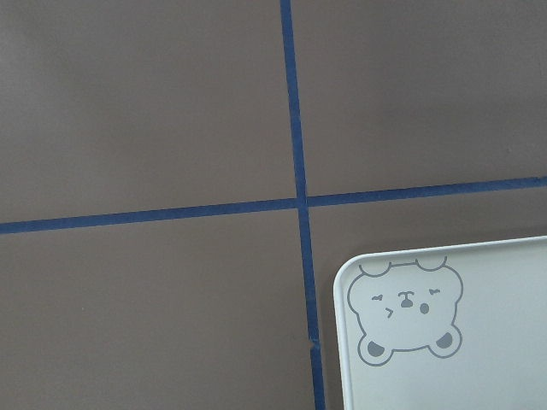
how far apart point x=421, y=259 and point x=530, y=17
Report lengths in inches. 10.3 inches
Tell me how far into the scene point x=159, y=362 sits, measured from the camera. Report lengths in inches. 14.7 inches
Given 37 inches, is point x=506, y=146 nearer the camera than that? yes
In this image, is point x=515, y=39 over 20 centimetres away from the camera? yes
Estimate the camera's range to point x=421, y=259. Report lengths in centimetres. 38.2 centimetres
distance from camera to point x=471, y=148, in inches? 15.2 inches
